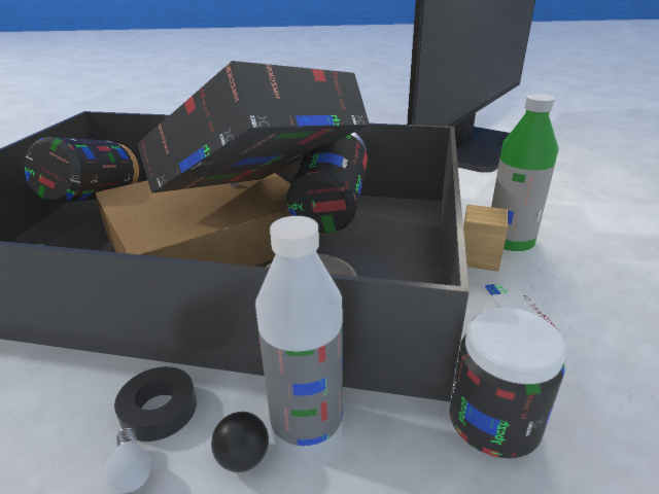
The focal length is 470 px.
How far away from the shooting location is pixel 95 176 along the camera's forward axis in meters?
0.619

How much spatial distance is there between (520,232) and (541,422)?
31.0 centimetres

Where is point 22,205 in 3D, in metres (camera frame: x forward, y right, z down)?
(0.672, -0.437, -0.059)

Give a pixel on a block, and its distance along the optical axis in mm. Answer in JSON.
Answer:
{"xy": [485, 236], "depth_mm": 559}

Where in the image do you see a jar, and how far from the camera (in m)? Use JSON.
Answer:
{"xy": [77, 168], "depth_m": 0.590}

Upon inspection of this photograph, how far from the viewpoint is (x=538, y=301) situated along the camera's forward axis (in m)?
0.527

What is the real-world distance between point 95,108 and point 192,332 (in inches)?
41.50

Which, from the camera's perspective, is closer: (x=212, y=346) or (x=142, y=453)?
(x=142, y=453)

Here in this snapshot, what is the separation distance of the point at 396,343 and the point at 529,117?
1.088 ft

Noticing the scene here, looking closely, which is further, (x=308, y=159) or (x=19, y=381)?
(x=308, y=159)

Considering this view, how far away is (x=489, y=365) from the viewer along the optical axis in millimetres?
326

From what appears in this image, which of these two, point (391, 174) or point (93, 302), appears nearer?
point (93, 302)

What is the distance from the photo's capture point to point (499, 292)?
0.541m

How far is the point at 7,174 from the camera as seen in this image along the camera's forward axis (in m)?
0.644

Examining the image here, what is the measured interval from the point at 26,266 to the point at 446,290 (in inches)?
14.51

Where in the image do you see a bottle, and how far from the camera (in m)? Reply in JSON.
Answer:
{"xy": [526, 173], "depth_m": 0.562}

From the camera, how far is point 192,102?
456 millimetres

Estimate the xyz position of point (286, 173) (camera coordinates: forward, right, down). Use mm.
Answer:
(767, -69, -120)

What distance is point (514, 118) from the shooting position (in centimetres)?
110.8

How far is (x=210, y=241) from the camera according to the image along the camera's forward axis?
1.776ft
